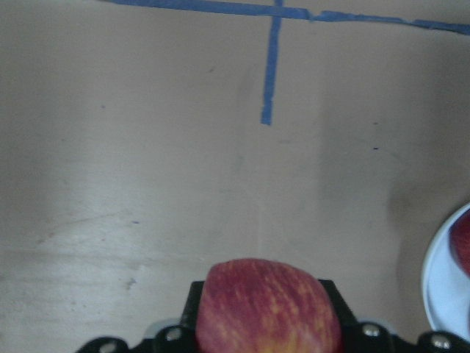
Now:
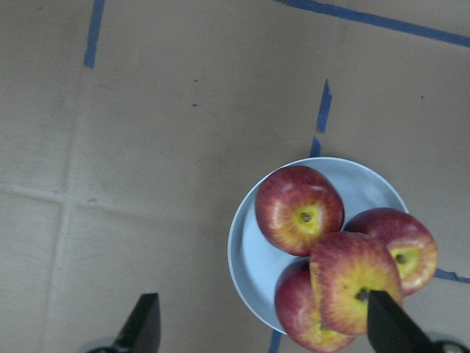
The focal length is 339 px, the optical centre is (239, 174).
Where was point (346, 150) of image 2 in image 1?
out of view
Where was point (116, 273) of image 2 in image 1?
hidden
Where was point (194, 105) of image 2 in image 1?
[375, 148]
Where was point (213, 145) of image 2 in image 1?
[397, 187]
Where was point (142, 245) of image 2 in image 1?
hidden
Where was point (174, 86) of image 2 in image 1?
[353, 132]
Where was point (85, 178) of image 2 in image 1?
[272, 237]
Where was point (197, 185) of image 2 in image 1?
[385, 229]
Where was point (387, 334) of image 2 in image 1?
on the gripper
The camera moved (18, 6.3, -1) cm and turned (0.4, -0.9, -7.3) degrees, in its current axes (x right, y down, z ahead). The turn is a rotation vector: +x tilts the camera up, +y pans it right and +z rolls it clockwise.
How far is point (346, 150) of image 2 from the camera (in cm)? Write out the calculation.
Match in image 1: out of view, so can't triangulate
Depth by eye ≈ 33.7 cm
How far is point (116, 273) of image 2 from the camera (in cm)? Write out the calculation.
Match in image 1: hidden, so can't triangulate
Depth by eye ≈ 34.3 cm
